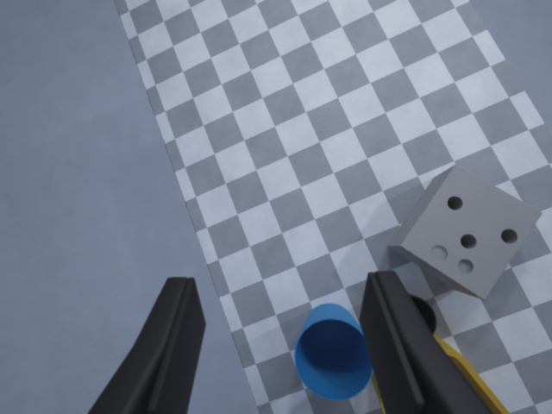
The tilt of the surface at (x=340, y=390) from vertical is 2 deg.
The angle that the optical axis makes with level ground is 79 deg.
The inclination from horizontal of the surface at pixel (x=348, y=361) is 87 deg.
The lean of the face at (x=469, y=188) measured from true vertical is 90 deg.
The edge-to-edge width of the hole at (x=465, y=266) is 1.7 cm.
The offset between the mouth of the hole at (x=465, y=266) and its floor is 0.5 cm.
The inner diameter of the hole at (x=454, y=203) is 1.7 cm.
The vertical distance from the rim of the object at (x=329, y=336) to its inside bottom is 10.5 cm.
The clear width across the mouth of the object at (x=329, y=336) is 8.2 cm.
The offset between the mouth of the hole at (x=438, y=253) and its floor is 0.3 cm.
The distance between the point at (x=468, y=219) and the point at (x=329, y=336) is 24.0 cm.
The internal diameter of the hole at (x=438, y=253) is 1.9 cm.
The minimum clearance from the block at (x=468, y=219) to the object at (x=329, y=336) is 10.7 cm.
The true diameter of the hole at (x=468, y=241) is 1.7 cm.
